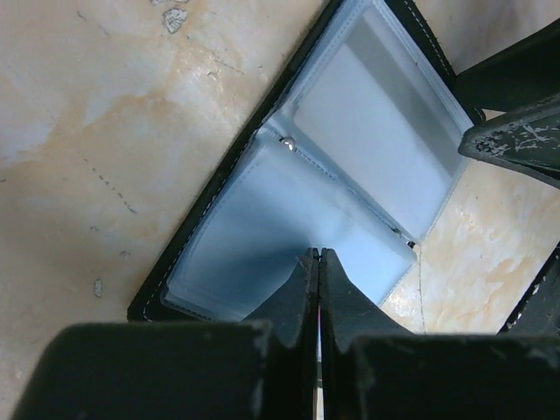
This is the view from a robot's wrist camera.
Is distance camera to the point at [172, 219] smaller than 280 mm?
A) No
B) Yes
B)
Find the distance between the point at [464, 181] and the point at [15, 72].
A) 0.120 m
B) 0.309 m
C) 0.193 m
C)
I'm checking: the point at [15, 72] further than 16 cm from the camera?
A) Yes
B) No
B)
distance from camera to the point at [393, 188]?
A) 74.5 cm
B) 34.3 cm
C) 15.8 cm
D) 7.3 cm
C)
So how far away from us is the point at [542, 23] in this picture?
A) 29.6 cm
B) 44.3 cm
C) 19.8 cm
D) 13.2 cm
C)
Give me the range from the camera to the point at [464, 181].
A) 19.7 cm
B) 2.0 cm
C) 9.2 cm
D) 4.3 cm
A)
